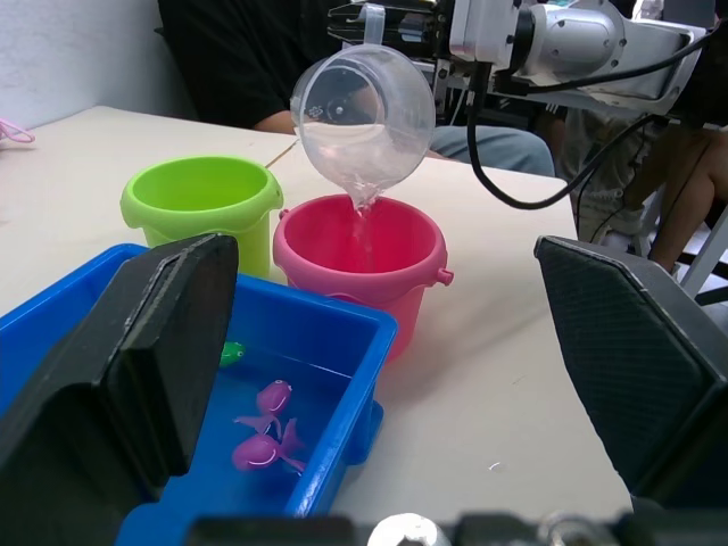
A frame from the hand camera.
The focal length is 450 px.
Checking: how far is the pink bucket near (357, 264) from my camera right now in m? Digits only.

0.355

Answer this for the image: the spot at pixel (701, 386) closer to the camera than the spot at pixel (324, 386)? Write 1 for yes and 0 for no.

1

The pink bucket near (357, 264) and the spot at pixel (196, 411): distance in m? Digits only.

0.286

